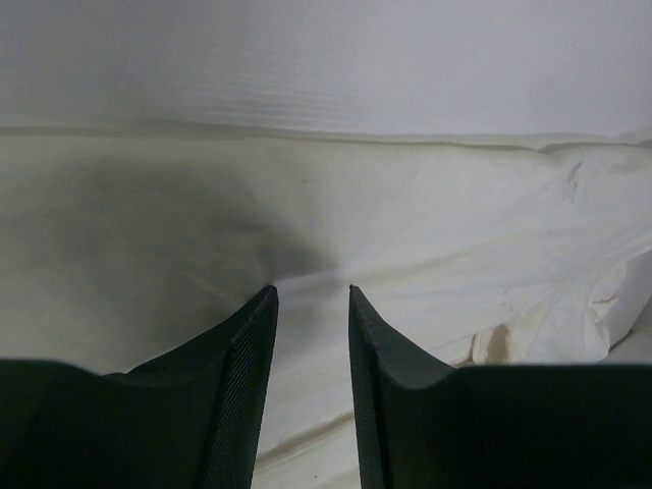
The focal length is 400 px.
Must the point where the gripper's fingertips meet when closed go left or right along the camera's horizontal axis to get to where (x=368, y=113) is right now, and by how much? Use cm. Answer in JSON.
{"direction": "right", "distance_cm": 2.0}

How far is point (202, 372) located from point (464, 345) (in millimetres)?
230

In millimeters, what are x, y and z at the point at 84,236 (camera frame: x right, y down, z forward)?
(-63, -3, 103)

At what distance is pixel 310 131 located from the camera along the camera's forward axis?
0.415ft

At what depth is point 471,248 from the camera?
0.21m

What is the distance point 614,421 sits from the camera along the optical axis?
0.102 feet

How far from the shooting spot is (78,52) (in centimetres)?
8.5

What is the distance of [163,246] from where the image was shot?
0.12 m

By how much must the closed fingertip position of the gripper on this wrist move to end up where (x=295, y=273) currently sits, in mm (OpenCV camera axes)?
(-5, -7, 1)

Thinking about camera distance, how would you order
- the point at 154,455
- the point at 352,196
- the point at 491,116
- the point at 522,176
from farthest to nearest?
the point at 522,176
the point at 491,116
the point at 352,196
the point at 154,455

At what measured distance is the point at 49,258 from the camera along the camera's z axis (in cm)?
10.0

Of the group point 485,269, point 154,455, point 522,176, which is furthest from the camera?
point 485,269

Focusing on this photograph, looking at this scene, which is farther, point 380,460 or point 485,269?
point 485,269

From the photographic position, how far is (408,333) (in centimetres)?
21.5

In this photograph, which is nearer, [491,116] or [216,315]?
[216,315]

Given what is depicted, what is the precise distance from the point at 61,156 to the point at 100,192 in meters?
0.01

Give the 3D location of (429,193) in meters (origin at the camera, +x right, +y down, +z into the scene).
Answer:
(0.044, -0.024, 0.172)

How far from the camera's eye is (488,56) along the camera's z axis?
0.16 m

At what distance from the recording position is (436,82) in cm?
14.6

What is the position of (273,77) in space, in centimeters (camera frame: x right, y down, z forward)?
(-1.5, -4.8, 11.2)

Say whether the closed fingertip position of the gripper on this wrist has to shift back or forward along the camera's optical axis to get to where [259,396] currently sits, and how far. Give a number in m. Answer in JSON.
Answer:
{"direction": "back", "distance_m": 0.036}

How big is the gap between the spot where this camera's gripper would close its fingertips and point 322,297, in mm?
16

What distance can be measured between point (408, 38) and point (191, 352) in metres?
0.12

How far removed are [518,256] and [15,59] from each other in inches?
9.75

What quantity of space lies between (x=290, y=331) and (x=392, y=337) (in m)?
0.07

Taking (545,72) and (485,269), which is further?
(485,269)

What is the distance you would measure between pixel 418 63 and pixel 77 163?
11.0 centimetres
